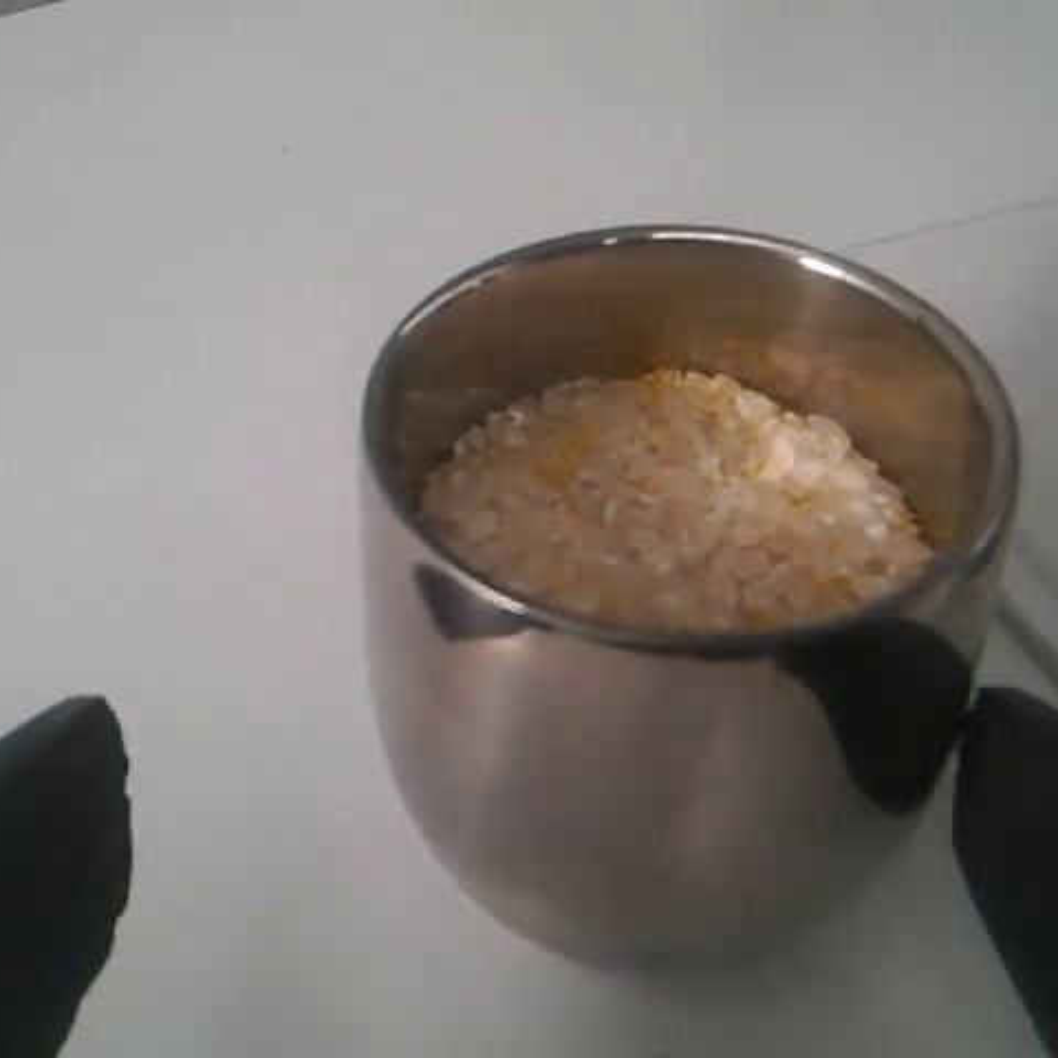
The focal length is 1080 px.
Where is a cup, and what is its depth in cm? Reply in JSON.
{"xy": [552, 730], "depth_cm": 10.5}
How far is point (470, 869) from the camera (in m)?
0.129
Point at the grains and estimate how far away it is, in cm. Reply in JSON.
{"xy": [673, 497], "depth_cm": 13.3}
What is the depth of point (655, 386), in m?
0.149
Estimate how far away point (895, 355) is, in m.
0.130
